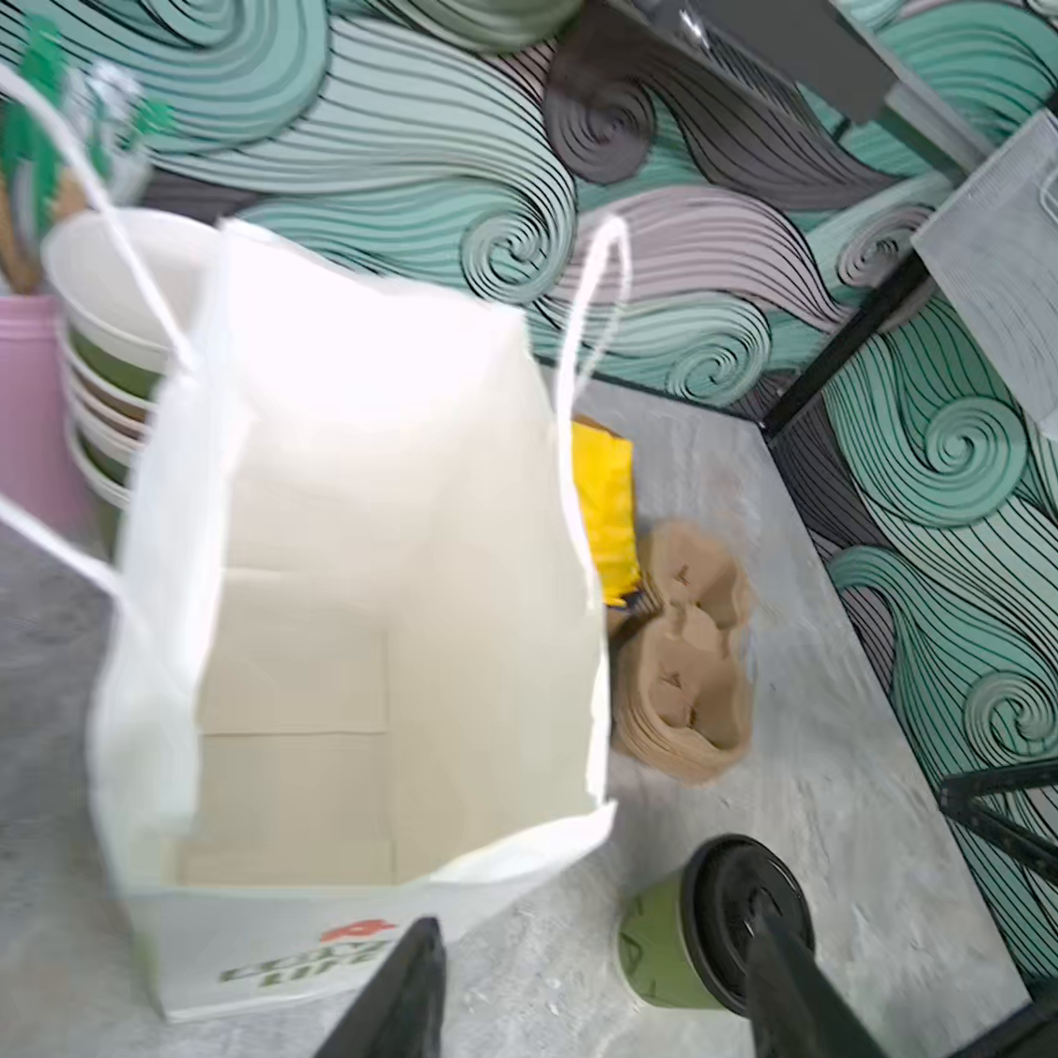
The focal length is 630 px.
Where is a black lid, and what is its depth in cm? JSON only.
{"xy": [738, 885], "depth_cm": 36.5}
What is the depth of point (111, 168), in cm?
29.3
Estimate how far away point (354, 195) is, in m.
0.587
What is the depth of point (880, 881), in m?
0.579
